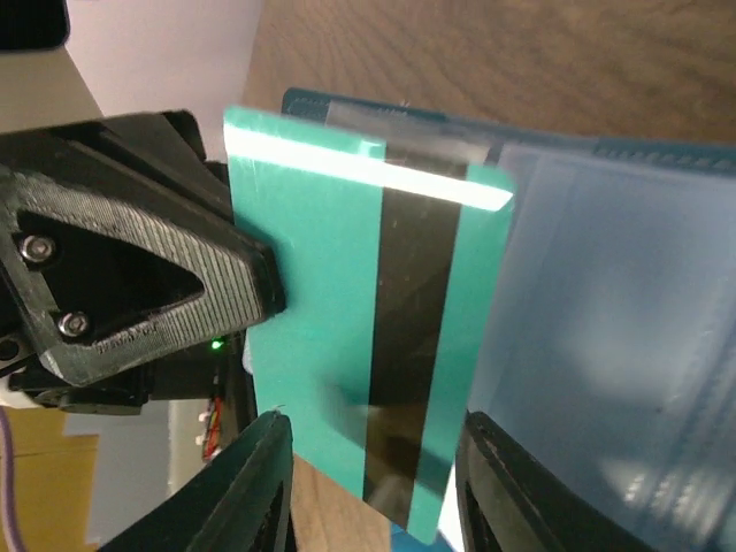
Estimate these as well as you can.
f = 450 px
range to the open card holder seen at (621, 322): 93 mm
the teal-green card seen at (357, 311) distance from lens: 83 mm
viewer distance to the point at (205, 246): 87 mm
direct distance the point at (700, 361)–the point at (407, 373): 52 mm
far object the point at (521, 531) vs the point at (407, 373): the point at (407, 373)
measured depth of the point at (121, 220): 92 mm
